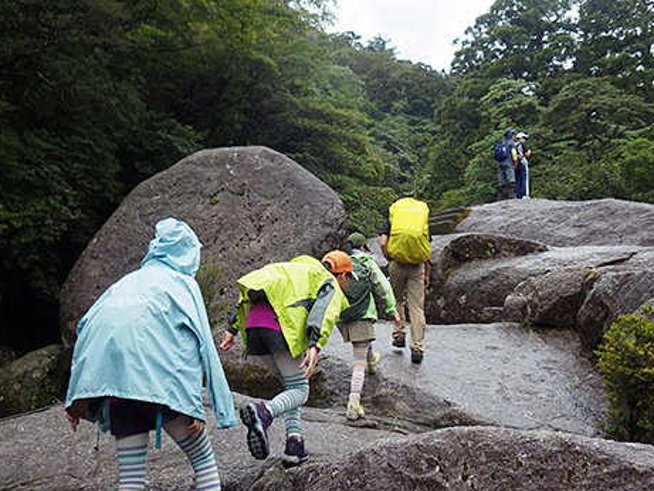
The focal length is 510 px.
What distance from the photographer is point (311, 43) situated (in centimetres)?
1798

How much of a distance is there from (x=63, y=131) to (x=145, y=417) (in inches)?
405

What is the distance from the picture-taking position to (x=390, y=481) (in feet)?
9.17

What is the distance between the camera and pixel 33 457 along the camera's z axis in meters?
4.88

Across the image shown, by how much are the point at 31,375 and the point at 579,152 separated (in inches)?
869

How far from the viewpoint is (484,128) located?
27.6 meters

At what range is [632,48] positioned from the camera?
26.8 m

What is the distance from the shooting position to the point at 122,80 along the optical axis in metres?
12.5

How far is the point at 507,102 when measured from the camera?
26.6 metres

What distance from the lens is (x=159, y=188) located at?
34.8 feet

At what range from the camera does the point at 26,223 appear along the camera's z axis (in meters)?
10.1

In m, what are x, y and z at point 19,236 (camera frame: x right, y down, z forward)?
(-5.76, -0.17, 10.07)

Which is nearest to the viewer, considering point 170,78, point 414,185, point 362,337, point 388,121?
point 362,337

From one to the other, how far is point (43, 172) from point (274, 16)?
9829 millimetres

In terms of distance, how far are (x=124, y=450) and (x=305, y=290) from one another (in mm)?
1521

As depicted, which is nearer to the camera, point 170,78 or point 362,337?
point 362,337

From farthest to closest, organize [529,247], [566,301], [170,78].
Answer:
[170,78] > [529,247] > [566,301]

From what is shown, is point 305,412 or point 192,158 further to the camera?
point 192,158

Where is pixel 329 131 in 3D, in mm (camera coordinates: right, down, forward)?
(127, -3864, 17382)

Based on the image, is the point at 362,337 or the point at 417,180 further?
the point at 417,180

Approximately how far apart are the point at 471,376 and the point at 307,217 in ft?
16.2

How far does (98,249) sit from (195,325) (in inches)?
306

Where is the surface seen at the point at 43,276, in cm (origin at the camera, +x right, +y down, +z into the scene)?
(-575, 62, 1089)
